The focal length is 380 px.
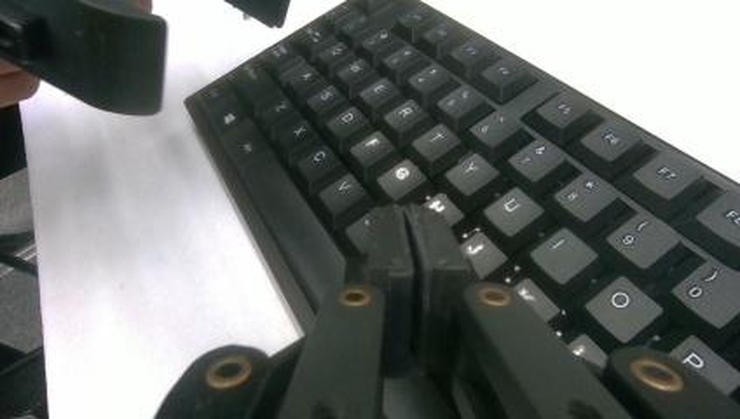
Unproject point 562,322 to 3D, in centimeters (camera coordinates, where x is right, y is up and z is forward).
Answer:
(5.1, -3.0, 9.9)

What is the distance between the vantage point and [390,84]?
0.16 m

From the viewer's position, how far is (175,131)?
204mm

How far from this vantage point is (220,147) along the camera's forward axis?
16.9 centimetres

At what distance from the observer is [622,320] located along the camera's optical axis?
0.309ft

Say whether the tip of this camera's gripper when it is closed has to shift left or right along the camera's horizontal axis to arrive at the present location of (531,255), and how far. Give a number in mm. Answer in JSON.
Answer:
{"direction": "right", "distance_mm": 37}

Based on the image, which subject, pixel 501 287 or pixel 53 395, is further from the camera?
pixel 53 395

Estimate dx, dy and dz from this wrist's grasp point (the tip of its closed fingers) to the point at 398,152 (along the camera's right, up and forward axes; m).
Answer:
(0.002, 0.028, 0.028)

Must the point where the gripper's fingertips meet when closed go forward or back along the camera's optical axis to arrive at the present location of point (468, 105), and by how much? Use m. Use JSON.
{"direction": "forward", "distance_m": 0.030}

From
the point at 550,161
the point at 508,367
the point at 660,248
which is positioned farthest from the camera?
the point at 550,161

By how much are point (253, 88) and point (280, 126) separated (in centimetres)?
3.3

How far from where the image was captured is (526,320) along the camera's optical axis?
0.06 meters

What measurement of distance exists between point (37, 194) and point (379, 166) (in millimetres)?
190

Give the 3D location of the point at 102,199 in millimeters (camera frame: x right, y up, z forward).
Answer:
(-133, 5, 188)

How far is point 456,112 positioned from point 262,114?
0.08 metres

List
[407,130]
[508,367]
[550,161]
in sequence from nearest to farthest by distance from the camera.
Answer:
[508,367] < [550,161] < [407,130]

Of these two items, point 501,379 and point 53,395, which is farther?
point 53,395

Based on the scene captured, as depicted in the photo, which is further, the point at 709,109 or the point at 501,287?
the point at 709,109

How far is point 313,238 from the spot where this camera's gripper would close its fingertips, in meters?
0.03

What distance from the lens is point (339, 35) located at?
189 millimetres

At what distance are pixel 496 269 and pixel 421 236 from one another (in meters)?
0.04

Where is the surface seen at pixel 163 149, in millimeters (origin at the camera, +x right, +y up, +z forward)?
(-109, 32, 199)

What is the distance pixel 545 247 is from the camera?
10.8 centimetres

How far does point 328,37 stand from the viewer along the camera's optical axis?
7.36 inches

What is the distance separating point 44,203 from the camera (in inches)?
7.68

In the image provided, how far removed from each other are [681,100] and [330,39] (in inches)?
6.07
